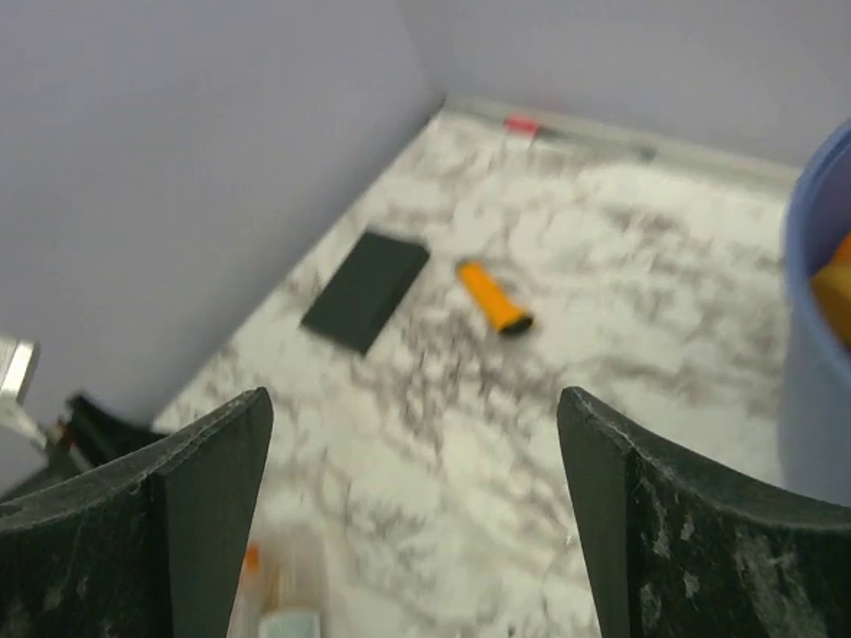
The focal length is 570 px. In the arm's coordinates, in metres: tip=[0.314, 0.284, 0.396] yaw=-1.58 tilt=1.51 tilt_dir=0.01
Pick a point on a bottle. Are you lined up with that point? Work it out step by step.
Bottle: pixel (290, 628)
Spot straight below the gripper: (597, 622)
Gap right in the image ≈ -0.250 m
Gap up in the image ≈ 0.005 m
Image right, in the arm's axes = (cos(yaw), sin(yaw)) = (cos(-1.58), sin(-1.58)) = (-0.009, -1.000)
Image up, in the arm's axes = (-sin(yaw), cos(yaw)) = (1.000, -0.009)
Move = gap right × image right + gap up × image up = -0.250 × (-0.009, -1.000) + 0.005 × (1.000, -0.009) = (0.007, 0.250) m
New position = tip + move = (0.314, 0.284) + (0.007, 0.250) = (0.321, 0.534) m
Distance to move = √(0.007² + 0.250²) = 0.250 m
Lined up (within 0.02 m)? 0.250 ≥ 0.02, so no
